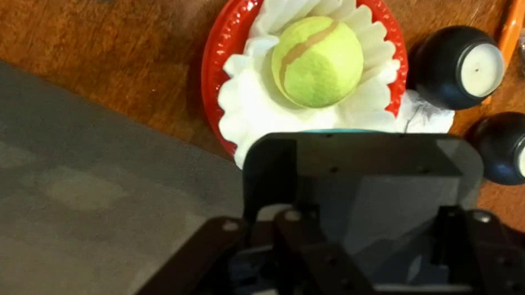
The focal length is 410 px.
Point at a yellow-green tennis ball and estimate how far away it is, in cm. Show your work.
Position in the image: (317, 56)
Edge pixels: (317, 16), (317, 107)
Span in the image = 107 - 16 = 91 px
True span ≈ 5.5 cm
Depth = focal length · true span / span in the image = 410 · 5.5 / 91 = 24.8 cm
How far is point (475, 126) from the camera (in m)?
0.392
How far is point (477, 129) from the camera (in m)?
0.378
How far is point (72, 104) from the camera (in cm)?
94.8
